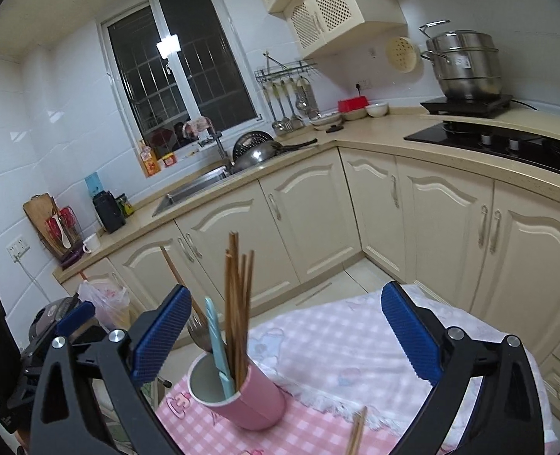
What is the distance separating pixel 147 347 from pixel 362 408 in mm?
270

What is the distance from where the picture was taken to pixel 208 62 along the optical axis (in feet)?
4.343

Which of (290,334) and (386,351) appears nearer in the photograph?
(386,351)

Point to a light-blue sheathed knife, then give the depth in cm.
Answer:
(216,343), 22.6 cm

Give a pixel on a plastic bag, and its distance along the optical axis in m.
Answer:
(104, 296), 0.917 m

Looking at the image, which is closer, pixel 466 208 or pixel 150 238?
pixel 466 208

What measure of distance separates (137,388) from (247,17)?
189.7 cm

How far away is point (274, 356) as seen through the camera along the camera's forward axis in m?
0.331

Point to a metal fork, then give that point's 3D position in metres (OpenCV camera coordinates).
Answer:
(198,333), at (-0.095, 0.124, 0.247)

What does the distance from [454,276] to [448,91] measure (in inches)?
26.50

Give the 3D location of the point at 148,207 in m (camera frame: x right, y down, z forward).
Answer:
(-0.811, -0.114, 1.304)

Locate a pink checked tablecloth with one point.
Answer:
(316, 435)

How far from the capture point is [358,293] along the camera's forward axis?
1251 mm

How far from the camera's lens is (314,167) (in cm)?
113.0

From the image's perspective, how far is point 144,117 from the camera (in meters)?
1.339

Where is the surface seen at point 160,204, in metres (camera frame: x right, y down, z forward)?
(-0.679, -0.127, 1.236)

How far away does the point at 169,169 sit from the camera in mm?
1458

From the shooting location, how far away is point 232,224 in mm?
1108

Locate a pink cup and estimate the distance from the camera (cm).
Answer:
(243, 396), 19.0 cm

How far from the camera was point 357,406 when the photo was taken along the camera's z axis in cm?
21.7

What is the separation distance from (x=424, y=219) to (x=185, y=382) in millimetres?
867

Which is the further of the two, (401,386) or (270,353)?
(270,353)
